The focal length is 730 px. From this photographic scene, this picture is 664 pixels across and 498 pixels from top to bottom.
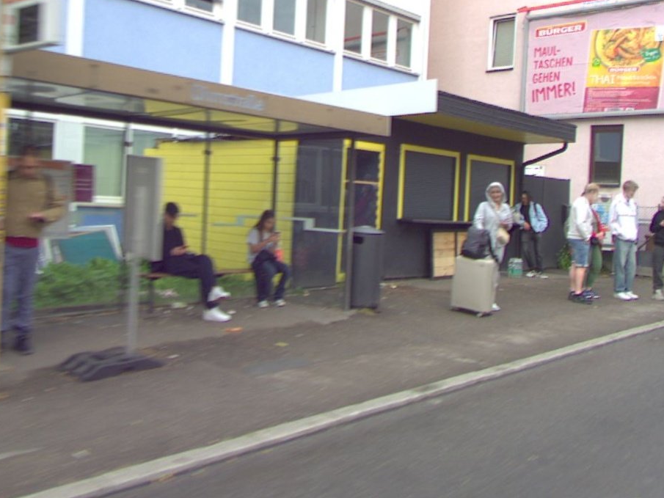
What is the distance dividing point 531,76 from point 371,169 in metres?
10.4

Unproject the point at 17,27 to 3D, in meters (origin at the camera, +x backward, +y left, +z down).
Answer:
(-4.91, 2.27, -1.55)

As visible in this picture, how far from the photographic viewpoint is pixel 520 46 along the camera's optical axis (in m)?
21.4

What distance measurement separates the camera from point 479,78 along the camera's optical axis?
22.2 metres

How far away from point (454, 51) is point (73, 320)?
17610mm

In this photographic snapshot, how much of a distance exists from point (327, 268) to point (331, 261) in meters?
0.13

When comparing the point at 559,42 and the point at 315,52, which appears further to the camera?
the point at 559,42

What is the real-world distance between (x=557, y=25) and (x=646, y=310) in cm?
1153

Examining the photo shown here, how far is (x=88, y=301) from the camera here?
8.10 m

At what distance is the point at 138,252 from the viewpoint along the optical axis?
6029mm

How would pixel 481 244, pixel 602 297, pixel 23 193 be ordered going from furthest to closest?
1. pixel 602 297
2. pixel 481 244
3. pixel 23 193

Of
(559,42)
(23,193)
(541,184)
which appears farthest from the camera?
(559,42)

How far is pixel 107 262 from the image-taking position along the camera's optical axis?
37.1 ft

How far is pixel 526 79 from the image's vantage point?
21225 millimetres

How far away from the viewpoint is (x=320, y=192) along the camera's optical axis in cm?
1116

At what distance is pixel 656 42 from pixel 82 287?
15902mm

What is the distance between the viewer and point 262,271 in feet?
30.8

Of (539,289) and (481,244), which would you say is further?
(539,289)

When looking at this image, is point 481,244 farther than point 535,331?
Yes

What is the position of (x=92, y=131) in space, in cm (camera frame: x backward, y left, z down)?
(-1257, 429, -204)

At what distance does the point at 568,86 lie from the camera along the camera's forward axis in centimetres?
2058

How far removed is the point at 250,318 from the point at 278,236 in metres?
1.53

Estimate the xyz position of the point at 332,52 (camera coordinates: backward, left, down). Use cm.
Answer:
(-1744, 0, -451)
